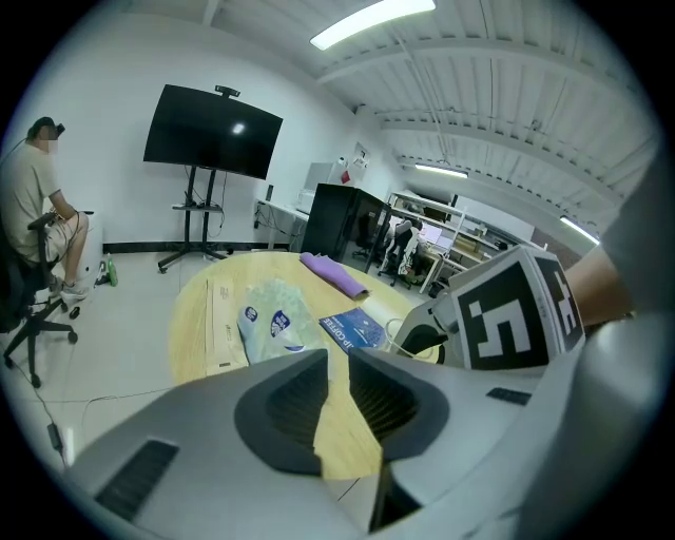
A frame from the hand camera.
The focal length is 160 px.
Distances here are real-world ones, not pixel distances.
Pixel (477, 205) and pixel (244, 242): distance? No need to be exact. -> Approx. 880 cm
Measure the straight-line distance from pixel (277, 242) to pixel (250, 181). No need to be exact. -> Approx. 153 cm
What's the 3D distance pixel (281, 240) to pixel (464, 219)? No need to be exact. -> Approx. 693 cm
